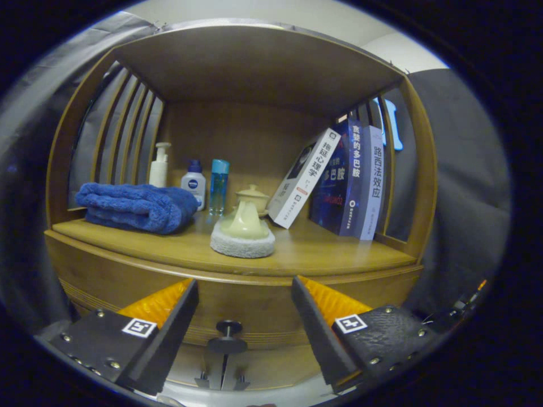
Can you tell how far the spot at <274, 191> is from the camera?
It's 52.2 cm away.
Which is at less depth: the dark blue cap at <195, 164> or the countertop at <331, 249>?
The countertop is nearer the lens.
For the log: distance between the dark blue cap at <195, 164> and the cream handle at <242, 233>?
They're about 31.3 cm apart.
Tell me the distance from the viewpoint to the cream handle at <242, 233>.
Roughly 18.8 cm from the viewpoint.
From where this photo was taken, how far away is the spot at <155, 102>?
Its depth is about 36.9 cm.
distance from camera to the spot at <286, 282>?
I'd estimate 15.4 cm.
